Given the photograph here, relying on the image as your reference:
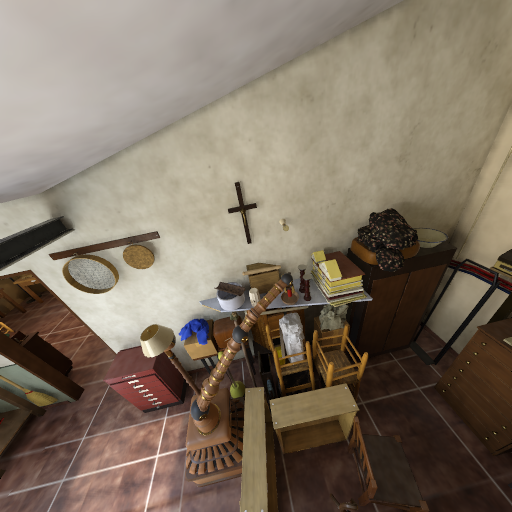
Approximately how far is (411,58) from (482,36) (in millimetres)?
478

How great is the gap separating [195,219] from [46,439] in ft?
11.055

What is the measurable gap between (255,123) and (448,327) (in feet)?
10.424

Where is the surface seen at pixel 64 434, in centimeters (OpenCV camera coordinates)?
(-236.6, 220.6, 224.9)

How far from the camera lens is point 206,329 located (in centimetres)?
191.7

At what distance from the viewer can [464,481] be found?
59.46 inches

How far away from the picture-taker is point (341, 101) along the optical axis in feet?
4.097

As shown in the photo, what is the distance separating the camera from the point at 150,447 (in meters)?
2.014

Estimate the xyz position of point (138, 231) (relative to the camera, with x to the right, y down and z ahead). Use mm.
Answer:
(-965, -201, 1495)

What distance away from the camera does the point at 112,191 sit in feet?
4.338

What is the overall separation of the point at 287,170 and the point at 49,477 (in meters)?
3.936

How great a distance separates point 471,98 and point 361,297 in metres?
1.700

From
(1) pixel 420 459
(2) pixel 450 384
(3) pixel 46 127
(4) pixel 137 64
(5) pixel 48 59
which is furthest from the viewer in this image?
(2) pixel 450 384

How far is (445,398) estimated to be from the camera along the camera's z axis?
193.2 cm

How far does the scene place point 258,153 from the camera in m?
1.335

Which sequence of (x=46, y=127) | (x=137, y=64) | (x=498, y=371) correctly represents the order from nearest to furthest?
1. (x=137, y=64)
2. (x=46, y=127)
3. (x=498, y=371)

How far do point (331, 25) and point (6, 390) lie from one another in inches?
177.99

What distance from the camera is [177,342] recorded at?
225.0cm

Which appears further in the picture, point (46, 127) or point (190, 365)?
point (190, 365)

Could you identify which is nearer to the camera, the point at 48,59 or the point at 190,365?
the point at 48,59

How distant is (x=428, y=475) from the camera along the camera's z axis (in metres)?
1.564

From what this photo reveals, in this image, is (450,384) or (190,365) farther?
(190,365)

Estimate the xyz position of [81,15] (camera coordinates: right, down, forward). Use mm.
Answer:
(-281, -387, 293)
